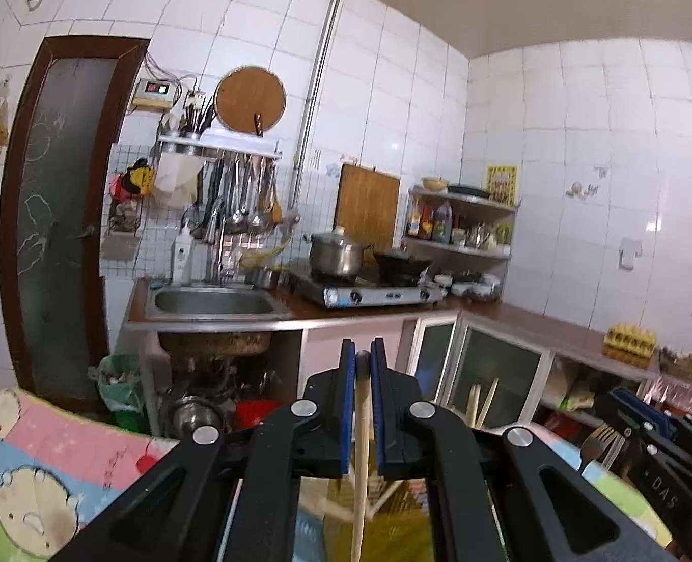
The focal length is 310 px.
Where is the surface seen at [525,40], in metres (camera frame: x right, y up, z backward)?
(1.305, 1.778, -1.532)

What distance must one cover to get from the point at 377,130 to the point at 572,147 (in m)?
1.27

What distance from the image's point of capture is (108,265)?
112.9cm

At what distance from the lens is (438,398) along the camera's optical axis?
1681 mm

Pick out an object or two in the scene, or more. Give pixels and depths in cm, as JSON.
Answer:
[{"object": "shiny lidded pot", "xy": [337, 255], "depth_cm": 132.9}, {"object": "yellow perforated plastic utensil basket", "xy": [388, 533], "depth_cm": 20.5}, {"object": "gas stove", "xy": [378, 293], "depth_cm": 134.0}, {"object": "steel sink", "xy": [212, 304], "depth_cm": 109.8}]

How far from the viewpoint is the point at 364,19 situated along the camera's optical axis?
4.902 ft

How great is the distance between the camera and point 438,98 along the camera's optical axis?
1.97 m

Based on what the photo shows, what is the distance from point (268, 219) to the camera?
1443mm

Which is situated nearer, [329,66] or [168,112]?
[168,112]

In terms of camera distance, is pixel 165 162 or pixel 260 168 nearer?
pixel 165 162

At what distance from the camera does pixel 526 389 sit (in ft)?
4.11

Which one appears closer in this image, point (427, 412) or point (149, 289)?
point (427, 412)

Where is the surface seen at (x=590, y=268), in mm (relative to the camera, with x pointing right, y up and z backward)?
(1436, 62, -1444)

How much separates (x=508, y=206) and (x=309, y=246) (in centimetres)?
128.1

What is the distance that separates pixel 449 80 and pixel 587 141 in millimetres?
1169

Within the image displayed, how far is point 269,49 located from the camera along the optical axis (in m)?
1.27

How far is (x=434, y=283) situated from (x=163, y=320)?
171.1 centimetres

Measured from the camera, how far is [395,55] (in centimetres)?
168.4
